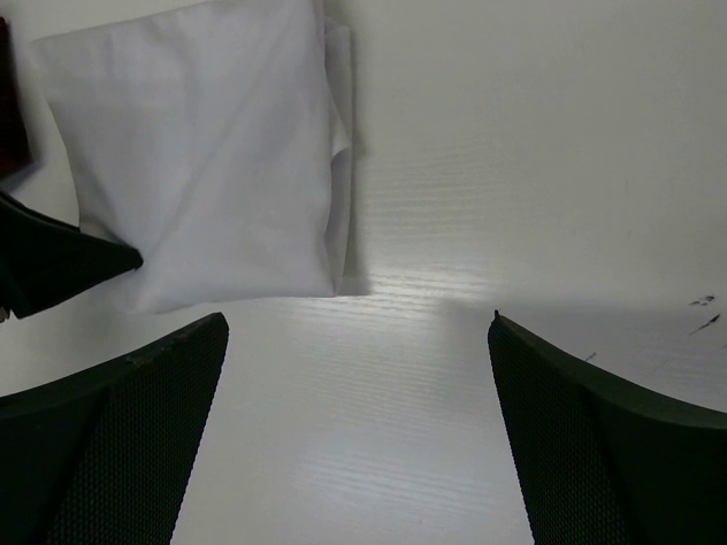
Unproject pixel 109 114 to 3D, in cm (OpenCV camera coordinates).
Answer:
(-19.4, -12.1, 34.5)

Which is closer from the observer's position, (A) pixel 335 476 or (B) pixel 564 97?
(B) pixel 564 97

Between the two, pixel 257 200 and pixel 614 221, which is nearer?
pixel 614 221

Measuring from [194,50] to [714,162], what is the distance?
0.321 metres

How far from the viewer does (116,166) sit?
34.8cm

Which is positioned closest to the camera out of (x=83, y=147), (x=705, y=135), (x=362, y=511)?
(x=705, y=135)

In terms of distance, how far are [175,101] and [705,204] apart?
0.334 m

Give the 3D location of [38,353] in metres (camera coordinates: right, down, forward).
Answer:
(-0.296, 0.074, 0.414)

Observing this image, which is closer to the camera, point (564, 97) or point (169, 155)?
point (564, 97)

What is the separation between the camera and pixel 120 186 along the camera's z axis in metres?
0.349

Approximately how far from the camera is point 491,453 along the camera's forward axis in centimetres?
25.3

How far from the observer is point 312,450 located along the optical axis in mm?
298

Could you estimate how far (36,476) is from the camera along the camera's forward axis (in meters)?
0.068

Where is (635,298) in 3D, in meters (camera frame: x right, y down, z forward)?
(0.140, 0.013, 0.227)

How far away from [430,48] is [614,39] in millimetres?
102

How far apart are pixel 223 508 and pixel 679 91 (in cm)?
38.3

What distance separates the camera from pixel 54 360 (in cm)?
40.5

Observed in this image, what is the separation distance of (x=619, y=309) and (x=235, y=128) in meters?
0.253

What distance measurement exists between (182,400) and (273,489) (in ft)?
0.736

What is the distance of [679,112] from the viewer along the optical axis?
0.222 metres

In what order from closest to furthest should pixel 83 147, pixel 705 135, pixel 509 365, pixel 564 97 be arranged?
1. pixel 509 365
2. pixel 705 135
3. pixel 564 97
4. pixel 83 147

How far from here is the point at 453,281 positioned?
10.44 inches

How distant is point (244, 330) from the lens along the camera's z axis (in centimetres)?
32.3
